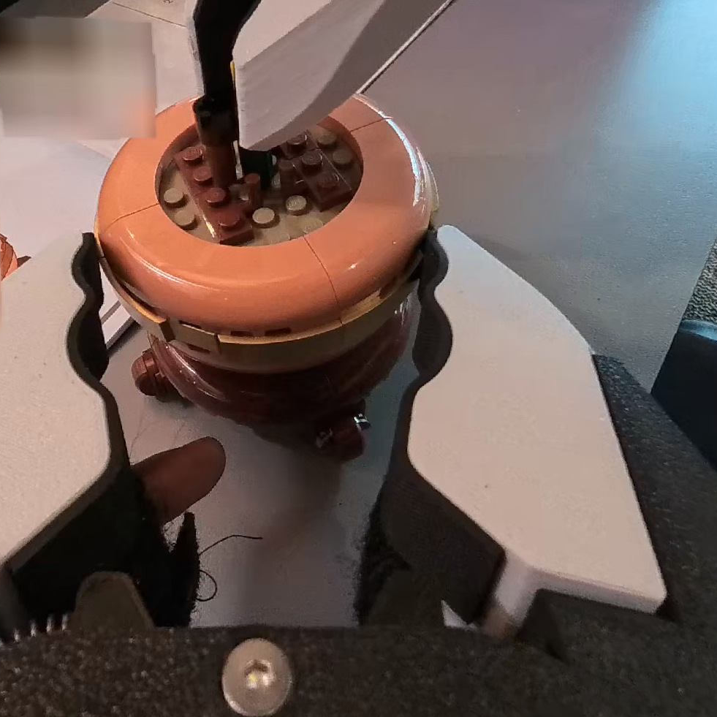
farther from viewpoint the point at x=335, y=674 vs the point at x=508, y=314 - The point at x=508, y=314.
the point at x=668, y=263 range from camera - 21 centimetres.
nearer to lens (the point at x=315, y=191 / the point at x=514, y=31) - The point at x=315, y=191.
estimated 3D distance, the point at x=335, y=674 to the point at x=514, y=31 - 30 centimetres.
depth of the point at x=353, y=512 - 17 centimetres.
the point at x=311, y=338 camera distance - 12 centimetres.
